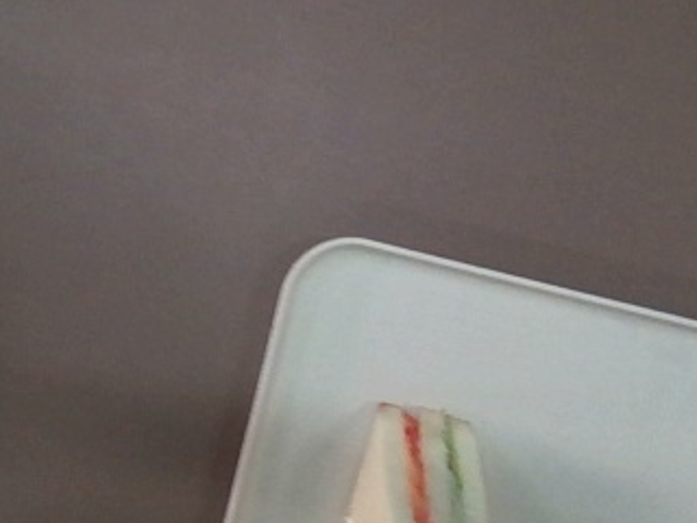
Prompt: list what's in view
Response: A sandwich wedge with red and green filling, a pale tray, and a plain grey-brown surface.

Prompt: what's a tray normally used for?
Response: It's used for holding, carrying or serving food and other items.

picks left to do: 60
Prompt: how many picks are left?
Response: 60 picks

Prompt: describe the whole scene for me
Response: A pale tray with a rounded corner and a raised rim sits on a plain grey-brown surface, running off the right and bottom of the frame. A white-bread sandwich wedge with red and green filling layers lies on it, cut off by the bottom edge. The rest of the surface in view is empty.

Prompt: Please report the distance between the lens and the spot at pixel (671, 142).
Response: Roughly 42.8 cm from the viewpoint.

